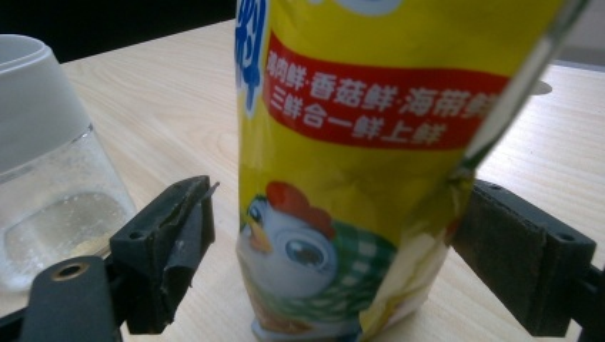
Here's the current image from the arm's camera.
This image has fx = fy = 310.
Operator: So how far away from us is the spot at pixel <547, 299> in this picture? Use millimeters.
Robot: 64 mm.
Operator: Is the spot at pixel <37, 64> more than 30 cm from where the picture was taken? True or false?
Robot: False.
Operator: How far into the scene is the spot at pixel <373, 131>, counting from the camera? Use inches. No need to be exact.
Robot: 2 in.
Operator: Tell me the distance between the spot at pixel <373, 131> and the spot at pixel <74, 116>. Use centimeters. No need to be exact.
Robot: 15 cm.
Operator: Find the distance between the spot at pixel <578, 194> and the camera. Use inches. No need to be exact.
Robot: 7 in.
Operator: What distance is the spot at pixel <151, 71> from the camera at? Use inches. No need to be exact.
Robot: 16 in.
